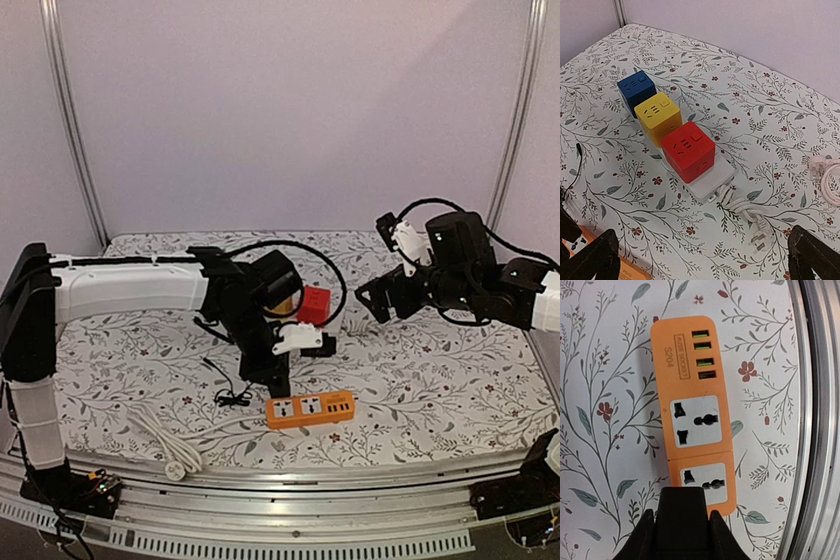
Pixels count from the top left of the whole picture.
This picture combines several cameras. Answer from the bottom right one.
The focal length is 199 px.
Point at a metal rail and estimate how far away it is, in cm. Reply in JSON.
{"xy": [832, 420], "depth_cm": 17.9}
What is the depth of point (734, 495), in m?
0.145
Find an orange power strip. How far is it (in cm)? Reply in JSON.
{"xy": [693, 385], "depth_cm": 13.8}
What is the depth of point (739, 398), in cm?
17.1
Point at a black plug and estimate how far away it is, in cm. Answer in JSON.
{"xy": [680, 519], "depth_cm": 8.2}
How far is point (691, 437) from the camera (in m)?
0.140
